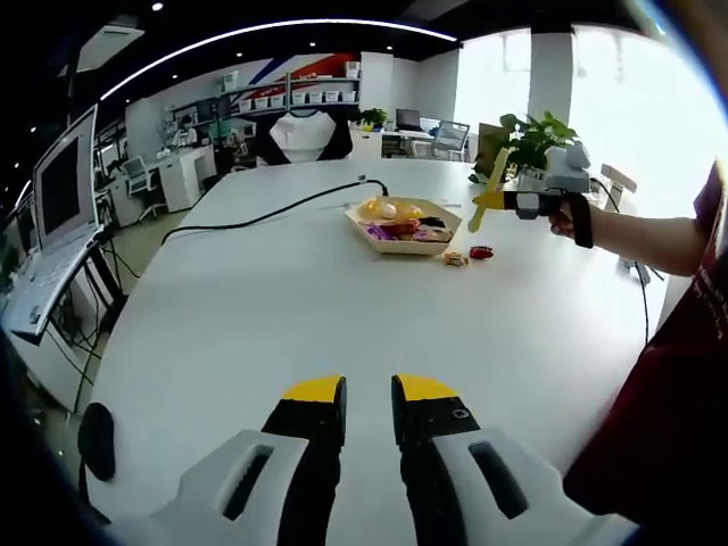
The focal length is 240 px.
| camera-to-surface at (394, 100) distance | 4029 millimetres. |
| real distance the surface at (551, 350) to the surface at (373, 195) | 532 millimetres. |
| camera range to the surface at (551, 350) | 225 millimetres. |
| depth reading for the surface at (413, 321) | 270 millimetres. |
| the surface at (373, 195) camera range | 607 millimetres. |
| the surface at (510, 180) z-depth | 879 millimetres. |
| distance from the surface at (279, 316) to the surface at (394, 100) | 5211 millimetres. |
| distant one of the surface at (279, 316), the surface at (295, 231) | The surface at (295, 231). |
